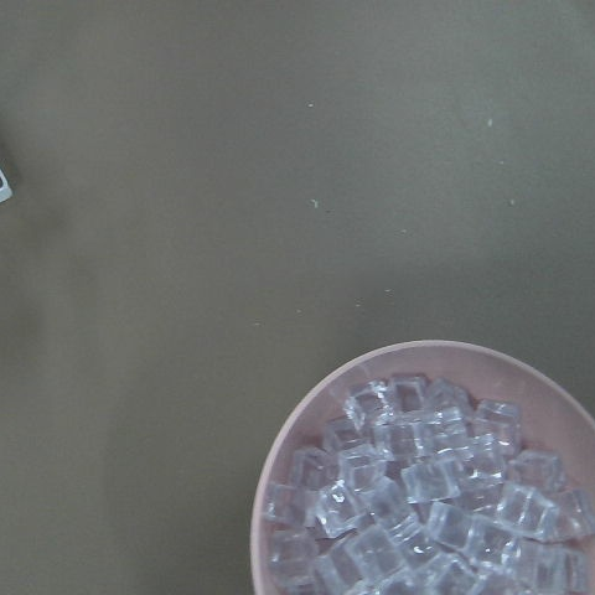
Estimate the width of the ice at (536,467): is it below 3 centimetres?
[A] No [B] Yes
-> [B]
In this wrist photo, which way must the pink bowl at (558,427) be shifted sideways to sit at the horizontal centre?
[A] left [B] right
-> [A]
